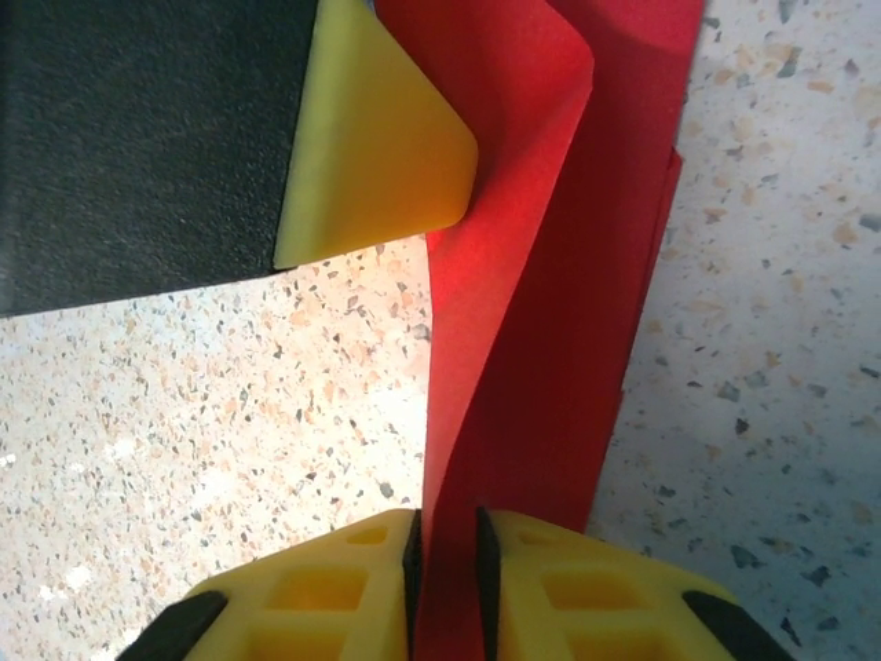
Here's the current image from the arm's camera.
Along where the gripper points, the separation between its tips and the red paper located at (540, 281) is 0.023 meters.
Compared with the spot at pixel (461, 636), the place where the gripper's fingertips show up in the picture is higher.
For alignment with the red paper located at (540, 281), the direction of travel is right.
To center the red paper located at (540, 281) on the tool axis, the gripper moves 0.016 meters right and 0.038 meters up.
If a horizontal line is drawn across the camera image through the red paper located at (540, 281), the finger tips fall below it.
